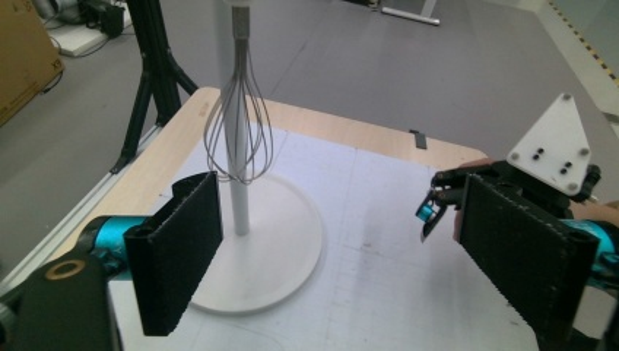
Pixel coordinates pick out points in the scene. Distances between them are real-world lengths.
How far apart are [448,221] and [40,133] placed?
1582 mm

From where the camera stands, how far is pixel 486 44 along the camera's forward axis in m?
2.532

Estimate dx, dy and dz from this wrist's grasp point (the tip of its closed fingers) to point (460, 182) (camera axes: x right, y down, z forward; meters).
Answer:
(0.146, -0.001, 0.212)

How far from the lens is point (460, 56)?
232.6 cm

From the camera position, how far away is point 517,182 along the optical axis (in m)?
0.296

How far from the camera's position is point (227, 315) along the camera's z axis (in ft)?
1.122

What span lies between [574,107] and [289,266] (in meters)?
0.318

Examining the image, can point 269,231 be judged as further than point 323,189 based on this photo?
No

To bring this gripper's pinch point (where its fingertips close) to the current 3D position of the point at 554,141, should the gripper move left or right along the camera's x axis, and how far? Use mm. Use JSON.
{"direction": "right", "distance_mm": 196}

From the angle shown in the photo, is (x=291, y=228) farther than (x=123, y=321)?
Yes

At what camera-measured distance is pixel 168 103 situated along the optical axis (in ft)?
4.373

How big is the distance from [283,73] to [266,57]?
20.2 centimetres

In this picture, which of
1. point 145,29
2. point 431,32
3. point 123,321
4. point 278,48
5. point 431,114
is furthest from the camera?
point 431,32

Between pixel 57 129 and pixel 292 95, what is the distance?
1.066 m

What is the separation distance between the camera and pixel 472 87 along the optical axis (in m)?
2.033

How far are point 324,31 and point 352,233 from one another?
217.9 cm

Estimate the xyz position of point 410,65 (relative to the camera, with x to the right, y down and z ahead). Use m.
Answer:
(0.678, -0.740, 2.117)

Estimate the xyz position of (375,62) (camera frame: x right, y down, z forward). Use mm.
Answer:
(436, -746, 2082)

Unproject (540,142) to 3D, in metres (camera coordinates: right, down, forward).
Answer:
(0.197, -0.028, 0.268)

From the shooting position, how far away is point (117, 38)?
1881mm

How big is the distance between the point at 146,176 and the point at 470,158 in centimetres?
56.2

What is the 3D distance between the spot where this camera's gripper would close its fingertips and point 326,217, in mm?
337

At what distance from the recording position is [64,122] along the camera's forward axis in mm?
1362

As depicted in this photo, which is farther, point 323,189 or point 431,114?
point 431,114

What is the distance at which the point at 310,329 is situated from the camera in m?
0.344

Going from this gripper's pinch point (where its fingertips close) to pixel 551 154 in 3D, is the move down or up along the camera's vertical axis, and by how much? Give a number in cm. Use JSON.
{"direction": "up", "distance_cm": 2.5}

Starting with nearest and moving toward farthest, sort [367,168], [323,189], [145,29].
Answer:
1. [323,189]
2. [367,168]
3. [145,29]
